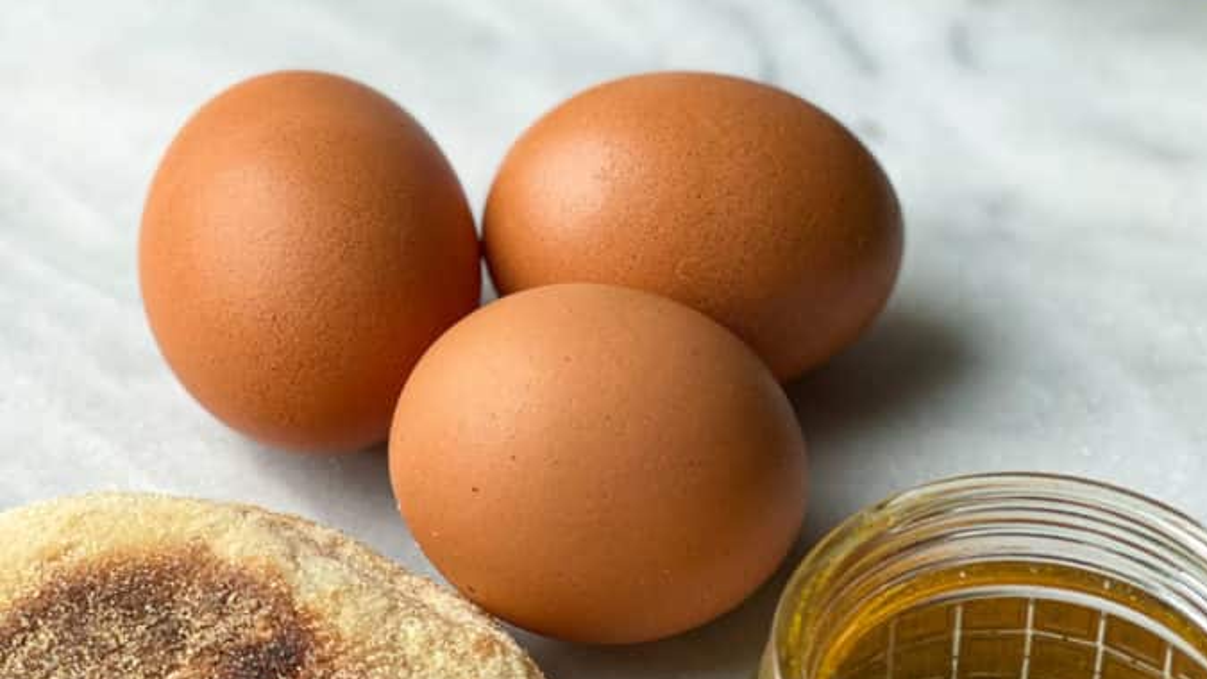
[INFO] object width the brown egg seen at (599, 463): 45 millimeters
